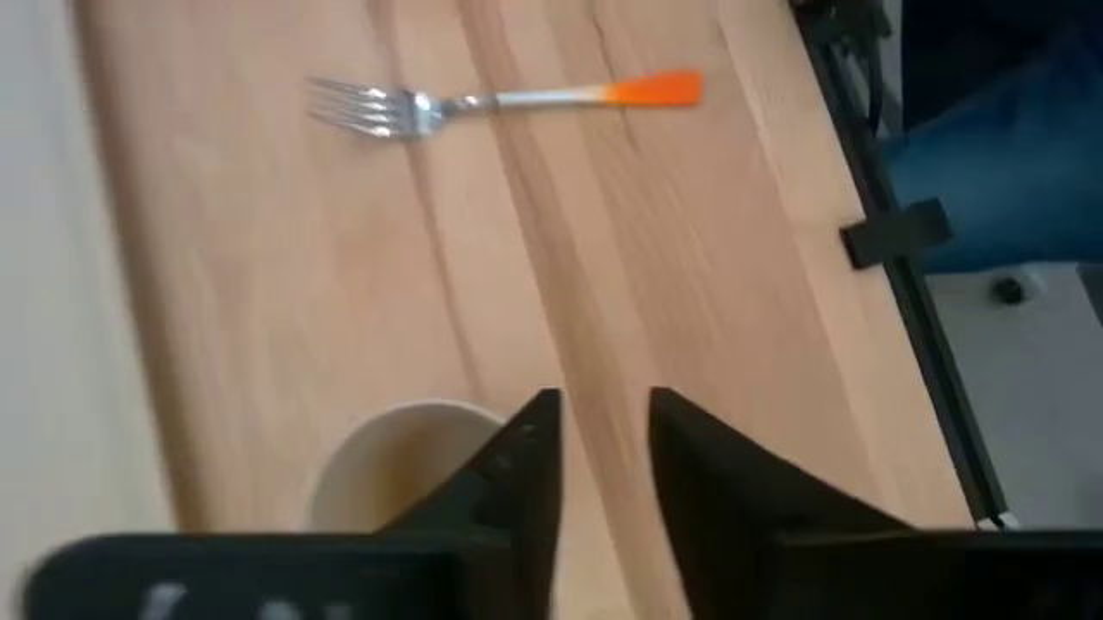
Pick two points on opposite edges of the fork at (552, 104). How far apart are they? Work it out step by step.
Physical span ≈ 21.0 cm
Edges: (310, 109), (696, 102)
Span in the image = √((696 − 310)² + (109 − 102)²) = 386 px
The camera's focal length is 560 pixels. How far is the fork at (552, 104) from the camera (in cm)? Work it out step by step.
Distance from the camera = focal length × physical span / span in the image = 560 × 21.0 / 386 = 30.5 cm
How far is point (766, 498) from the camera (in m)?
0.063
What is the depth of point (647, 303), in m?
0.296
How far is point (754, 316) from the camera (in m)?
0.298
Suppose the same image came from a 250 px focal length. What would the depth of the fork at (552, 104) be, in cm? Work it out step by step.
Distance from the camera = focal length × physical span / span in the image = 250 × 21.0 / 386 = 13.6 cm
